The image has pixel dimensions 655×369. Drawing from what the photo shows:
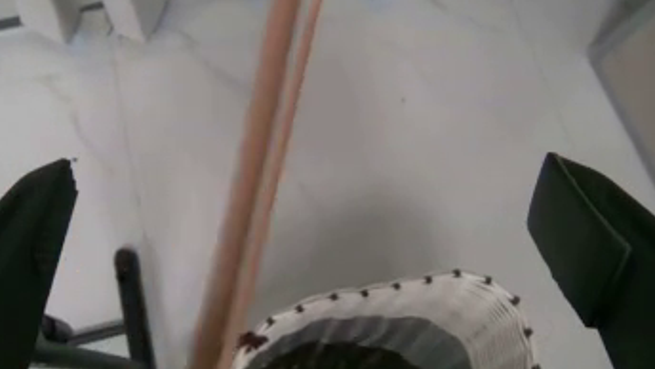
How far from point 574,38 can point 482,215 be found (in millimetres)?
432

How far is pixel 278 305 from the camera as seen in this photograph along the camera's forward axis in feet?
3.467

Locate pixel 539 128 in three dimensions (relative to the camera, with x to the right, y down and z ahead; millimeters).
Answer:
(396, -106, 1218)

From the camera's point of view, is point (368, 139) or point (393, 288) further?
point (368, 139)

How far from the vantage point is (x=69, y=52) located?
3.755 feet

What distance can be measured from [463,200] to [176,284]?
0.538 metres

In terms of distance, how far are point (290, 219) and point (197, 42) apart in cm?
39.6

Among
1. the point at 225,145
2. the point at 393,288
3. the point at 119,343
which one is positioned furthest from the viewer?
the point at 225,145

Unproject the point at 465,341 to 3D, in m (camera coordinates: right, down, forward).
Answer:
(0.163, 0.189, 0.761)

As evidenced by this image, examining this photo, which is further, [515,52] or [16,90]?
[515,52]

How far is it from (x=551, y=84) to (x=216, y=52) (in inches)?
25.79

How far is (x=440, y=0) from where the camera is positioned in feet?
4.207

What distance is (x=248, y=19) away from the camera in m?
1.213

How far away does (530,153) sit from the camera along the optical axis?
3.935 feet

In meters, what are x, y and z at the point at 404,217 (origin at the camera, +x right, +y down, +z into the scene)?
(0.134, 0.060, 1.132)

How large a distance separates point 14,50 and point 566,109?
107.0cm

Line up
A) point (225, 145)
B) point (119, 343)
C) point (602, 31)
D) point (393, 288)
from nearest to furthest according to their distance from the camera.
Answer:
point (393, 288), point (119, 343), point (225, 145), point (602, 31)

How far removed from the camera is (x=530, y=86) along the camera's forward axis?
1246mm

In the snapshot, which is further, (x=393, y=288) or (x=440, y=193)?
(x=440, y=193)

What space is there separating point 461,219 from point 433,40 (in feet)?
1.199

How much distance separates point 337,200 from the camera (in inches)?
44.35

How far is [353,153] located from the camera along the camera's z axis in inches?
45.58

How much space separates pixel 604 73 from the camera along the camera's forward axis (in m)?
1.267
